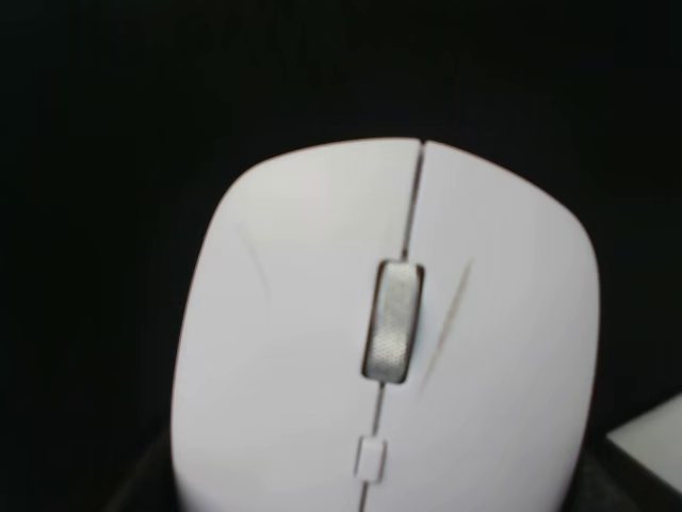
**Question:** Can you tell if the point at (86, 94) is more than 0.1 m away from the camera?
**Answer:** Yep.

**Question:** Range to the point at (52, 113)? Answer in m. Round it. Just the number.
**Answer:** 0.19

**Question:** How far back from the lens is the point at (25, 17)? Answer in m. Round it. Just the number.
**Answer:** 0.18

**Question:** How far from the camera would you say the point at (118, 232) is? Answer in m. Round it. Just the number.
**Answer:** 0.19

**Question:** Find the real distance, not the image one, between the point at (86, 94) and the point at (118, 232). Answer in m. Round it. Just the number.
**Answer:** 0.04

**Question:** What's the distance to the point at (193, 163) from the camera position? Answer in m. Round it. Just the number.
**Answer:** 0.19

